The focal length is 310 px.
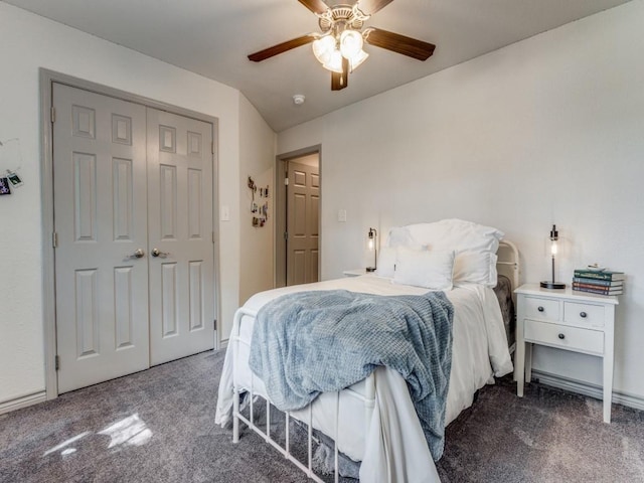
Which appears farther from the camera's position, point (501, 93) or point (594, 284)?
point (501, 93)

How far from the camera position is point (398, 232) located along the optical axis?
2.84m

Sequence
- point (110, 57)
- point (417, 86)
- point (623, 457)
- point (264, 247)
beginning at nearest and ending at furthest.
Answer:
1. point (623, 457)
2. point (110, 57)
3. point (417, 86)
4. point (264, 247)

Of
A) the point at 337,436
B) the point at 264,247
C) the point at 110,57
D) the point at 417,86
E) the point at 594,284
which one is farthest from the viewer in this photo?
the point at 264,247

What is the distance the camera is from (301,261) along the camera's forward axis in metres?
4.50

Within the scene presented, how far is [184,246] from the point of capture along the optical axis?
287 centimetres

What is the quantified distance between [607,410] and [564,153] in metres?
1.68

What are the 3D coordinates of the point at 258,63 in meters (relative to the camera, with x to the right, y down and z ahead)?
(-0.56, -1.54, 2.74)

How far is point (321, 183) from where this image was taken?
12.6 ft

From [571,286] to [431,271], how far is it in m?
1.01

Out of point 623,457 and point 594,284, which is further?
point 594,284

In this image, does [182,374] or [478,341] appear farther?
[182,374]

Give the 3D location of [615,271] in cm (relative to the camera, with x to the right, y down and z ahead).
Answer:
(193, 20, 208)

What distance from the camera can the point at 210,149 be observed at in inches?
120

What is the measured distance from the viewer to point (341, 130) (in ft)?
11.9

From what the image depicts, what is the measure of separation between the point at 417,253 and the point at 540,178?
3.60ft

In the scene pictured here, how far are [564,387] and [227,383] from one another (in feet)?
7.72

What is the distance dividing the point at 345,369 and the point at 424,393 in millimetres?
315

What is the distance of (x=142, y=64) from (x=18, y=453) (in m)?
2.72

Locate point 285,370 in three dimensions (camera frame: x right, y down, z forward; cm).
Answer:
(-16, 56, 137)

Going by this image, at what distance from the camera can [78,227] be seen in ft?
7.55

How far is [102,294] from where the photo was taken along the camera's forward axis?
2.41m

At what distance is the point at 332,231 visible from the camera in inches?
148
